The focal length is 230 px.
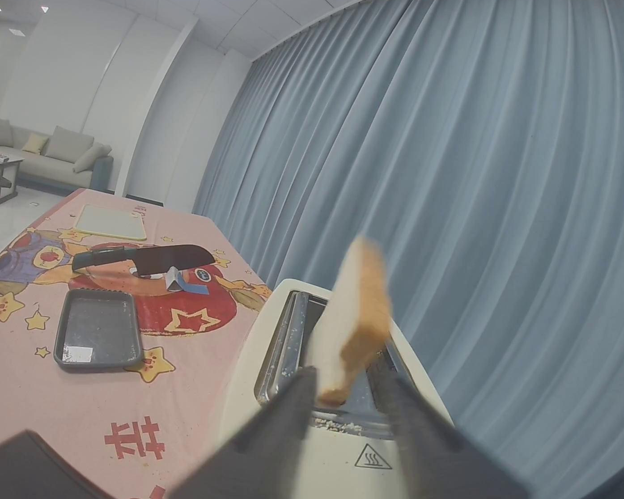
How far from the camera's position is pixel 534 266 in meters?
0.470

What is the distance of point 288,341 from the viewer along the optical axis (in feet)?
0.449

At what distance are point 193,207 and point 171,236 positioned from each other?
3.502 m

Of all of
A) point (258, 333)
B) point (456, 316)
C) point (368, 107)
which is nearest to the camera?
point (258, 333)

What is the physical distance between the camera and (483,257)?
600 mm

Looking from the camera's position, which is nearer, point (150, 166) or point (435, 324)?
point (435, 324)

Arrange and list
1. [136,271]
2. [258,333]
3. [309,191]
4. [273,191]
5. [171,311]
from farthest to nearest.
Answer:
[273,191], [309,191], [136,271], [171,311], [258,333]

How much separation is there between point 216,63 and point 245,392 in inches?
179.06

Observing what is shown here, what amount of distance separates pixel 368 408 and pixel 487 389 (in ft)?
2.458

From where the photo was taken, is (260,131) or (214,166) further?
(214,166)

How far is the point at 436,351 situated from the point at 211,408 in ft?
2.369

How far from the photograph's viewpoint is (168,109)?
2991mm

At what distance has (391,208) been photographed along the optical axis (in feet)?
2.911

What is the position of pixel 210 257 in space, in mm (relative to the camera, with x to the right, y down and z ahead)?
(-217, 16, 483)

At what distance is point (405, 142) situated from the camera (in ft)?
2.804

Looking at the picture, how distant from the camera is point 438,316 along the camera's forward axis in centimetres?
68.0

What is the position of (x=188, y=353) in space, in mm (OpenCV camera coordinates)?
(-170, 138, 284)

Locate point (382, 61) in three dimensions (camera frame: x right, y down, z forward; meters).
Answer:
(0.351, -1.060, 1.036)

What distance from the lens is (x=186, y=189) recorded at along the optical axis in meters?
3.561

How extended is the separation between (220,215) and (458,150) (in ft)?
7.781

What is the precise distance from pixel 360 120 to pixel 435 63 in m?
0.462

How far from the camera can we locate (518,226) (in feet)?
1.685

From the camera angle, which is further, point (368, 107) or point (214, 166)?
point (214, 166)
